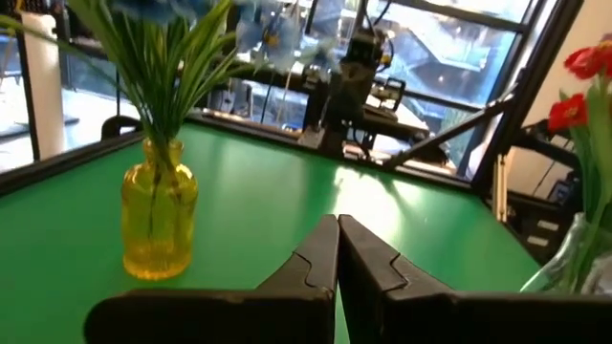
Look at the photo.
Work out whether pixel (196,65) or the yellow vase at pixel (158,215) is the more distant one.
The yellow vase at pixel (158,215)

